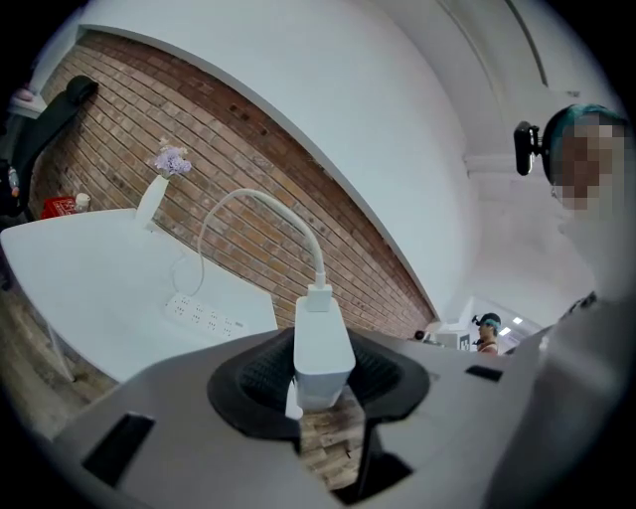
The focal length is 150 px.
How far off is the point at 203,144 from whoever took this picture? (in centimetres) It's roughly 47.7 centimetres from the lens.
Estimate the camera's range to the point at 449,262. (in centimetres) It's roughly 135.3 centimetres from the lens.
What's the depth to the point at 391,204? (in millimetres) The point at 391,204 sits about 782 millimetres away.
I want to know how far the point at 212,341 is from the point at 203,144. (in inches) Looks like 30.0 inches.
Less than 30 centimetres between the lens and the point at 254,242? no
